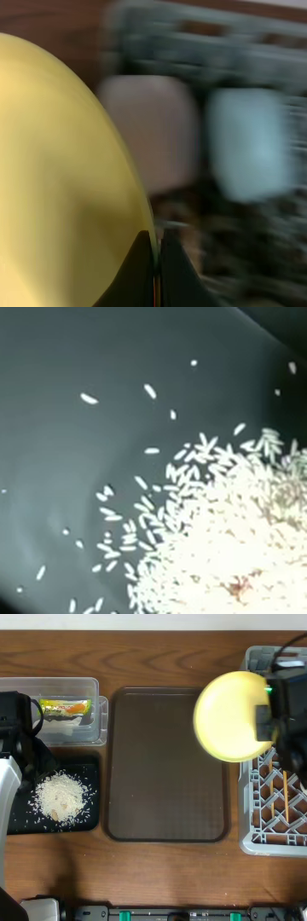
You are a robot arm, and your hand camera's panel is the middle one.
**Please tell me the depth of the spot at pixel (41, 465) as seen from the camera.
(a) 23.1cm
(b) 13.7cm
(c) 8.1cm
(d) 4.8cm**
a

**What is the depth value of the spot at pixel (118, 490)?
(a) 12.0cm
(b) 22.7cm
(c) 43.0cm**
b

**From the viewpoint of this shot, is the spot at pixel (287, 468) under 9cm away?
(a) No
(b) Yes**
a

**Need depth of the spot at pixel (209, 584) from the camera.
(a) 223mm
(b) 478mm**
a

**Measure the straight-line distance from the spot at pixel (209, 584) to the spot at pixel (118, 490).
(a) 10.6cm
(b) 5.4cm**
b

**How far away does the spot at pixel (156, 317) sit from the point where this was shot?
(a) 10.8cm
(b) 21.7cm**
b

